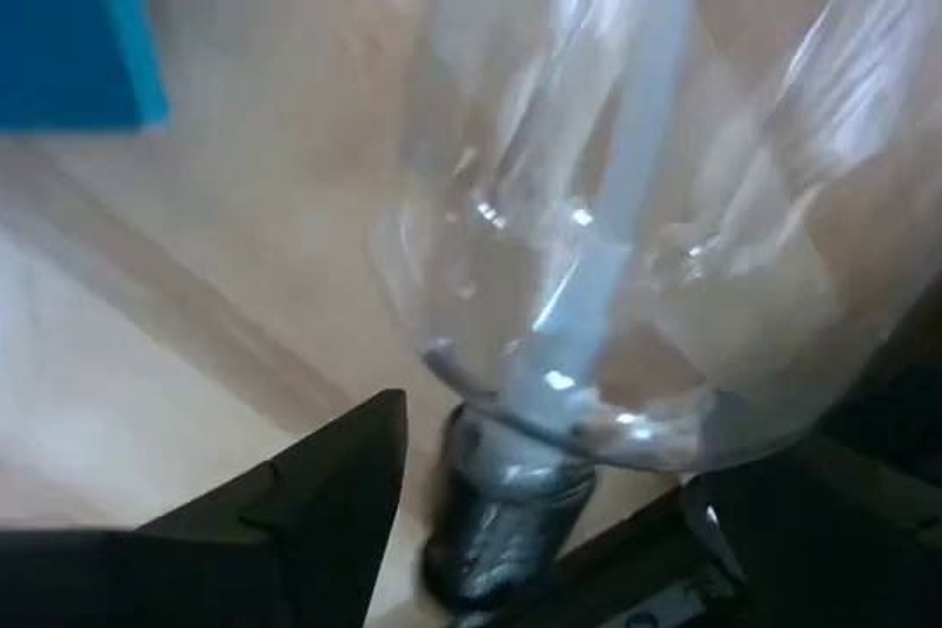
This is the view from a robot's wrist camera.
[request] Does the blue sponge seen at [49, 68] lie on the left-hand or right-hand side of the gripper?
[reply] left
